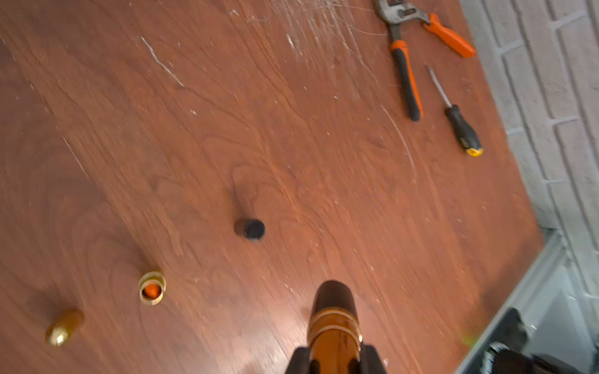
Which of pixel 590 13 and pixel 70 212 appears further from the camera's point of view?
pixel 590 13

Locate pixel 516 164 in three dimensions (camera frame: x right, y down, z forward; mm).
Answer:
(462, -45, 586)

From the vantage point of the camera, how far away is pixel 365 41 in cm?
41.0

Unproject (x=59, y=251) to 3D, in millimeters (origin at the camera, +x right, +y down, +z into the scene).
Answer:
(-197, 50, 280)

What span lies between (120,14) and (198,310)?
276 mm

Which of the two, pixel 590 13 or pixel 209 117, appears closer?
pixel 209 117

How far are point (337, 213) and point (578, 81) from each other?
0.46 metres

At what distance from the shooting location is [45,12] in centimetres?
28.7

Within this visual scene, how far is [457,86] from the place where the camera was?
1.578ft

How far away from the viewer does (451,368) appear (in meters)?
0.44

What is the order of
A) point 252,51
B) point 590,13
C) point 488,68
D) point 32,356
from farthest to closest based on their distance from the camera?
point 488,68 → point 590,13 → point 252,51 → point 32,356

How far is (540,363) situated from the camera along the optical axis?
37.8 cm

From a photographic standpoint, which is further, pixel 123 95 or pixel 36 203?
pixel 123 95

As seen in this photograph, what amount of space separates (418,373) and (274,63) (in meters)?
0.44

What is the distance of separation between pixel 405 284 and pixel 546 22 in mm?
457

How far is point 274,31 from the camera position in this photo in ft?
1.19

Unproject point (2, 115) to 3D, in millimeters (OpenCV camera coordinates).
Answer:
(-234, -54, 273)

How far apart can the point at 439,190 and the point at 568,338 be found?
459mm

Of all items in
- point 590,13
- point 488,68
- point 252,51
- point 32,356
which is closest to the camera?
point 32,356

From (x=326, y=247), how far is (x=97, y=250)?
0.741 ft

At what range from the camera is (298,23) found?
1.225 ft

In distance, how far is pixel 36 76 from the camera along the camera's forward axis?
282 millimetres

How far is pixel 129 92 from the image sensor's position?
306 millimetres
